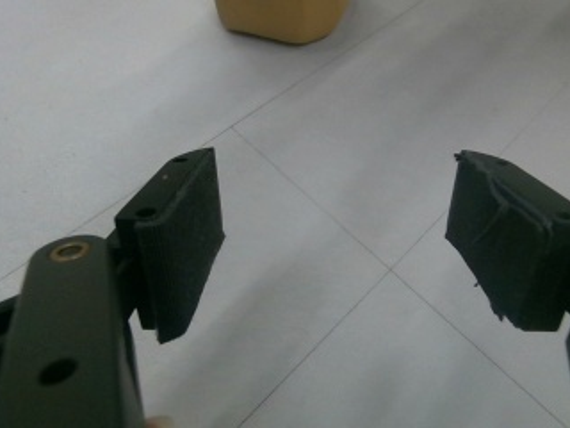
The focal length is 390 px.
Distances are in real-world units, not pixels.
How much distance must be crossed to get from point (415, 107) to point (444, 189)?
1.81 inches

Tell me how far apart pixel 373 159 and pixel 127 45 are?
0.453 ft

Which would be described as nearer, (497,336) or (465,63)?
(497,336)

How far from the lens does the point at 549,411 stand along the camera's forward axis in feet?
0.384

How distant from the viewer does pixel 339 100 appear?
182mm

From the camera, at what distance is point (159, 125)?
0.575 ft

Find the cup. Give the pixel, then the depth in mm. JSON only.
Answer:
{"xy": [284, 20], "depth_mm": 184}

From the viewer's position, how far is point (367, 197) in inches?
6.16

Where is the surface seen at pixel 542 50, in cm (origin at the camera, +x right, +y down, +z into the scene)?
(13.8, -8.8, 19.8)

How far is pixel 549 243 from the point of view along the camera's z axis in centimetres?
7.2

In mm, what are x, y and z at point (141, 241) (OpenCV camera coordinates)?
(-28, 5, 77)

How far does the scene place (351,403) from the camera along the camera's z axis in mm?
120

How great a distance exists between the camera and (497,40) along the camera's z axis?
7.98 inches

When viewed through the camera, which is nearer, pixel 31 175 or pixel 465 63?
pixel 31 175

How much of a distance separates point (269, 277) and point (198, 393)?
4.4 cm

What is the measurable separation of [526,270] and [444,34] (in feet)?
0.566

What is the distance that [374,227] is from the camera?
150 millimetres

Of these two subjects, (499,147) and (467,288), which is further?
(499,147)

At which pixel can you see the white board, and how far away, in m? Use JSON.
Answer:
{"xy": [469, 107], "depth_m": 0.179}
